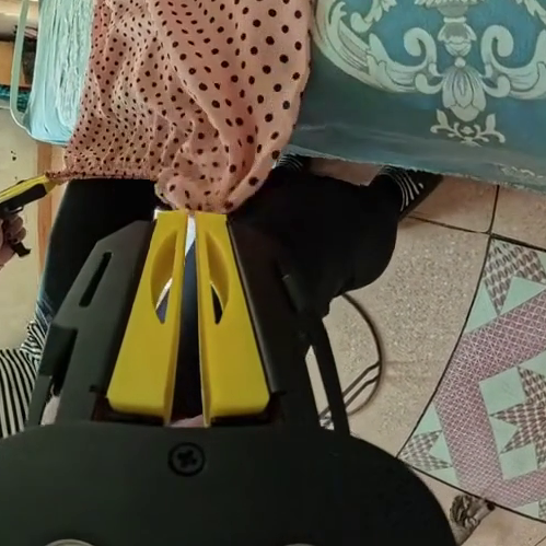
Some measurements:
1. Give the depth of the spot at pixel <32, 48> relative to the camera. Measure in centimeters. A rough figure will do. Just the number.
158
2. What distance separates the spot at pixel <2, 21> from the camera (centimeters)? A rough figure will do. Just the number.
122
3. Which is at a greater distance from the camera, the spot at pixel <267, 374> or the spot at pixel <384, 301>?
spot at pixel <384, 301>
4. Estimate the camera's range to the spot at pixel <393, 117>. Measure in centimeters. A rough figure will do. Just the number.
23
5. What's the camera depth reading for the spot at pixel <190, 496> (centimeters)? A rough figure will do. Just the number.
4
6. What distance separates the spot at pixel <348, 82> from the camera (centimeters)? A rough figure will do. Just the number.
21
